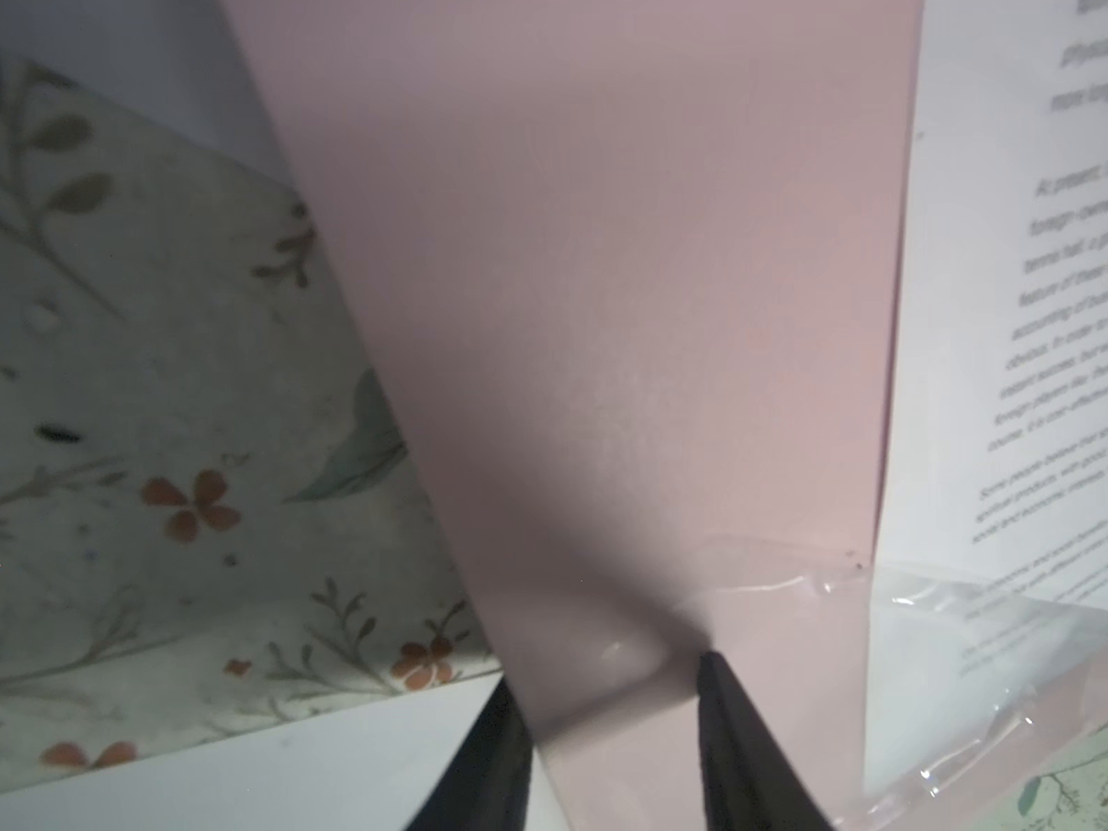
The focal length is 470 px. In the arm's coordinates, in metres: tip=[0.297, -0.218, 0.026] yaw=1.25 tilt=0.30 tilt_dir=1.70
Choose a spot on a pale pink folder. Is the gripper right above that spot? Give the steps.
Pale pink folder: at (603, 182)
Going straight down, the gripper lands at: (607, 672)
Offset right in the image ~ -0.001 m
Offset up in the image ~ 0.085 m
Image right, in the arm's axes = (cos(yaw), sin(yaw)) = (cos(1.25), sin(1.25)) = (0.315, 0.949)
Image up, in the arm's axes = (-sin(yaw), cos(yaw)) = (-0.949, 0.315)
Move = offset right * image right + offset up * image up = -0.001 * (0.315, 0.949) + 0.085 * (-0.949, 0.315) = (-0.081, 0.026) m
New position = tip + move = (0.297, -0.218) + (-0.081, 0.026) = (0.216, -0.192) m
Length of the move = sqrt((-0.081)**2 + 0.026**2) = 0.085 m
Lined up (within 0.02 m)? 0.085 >= 0.02, so no
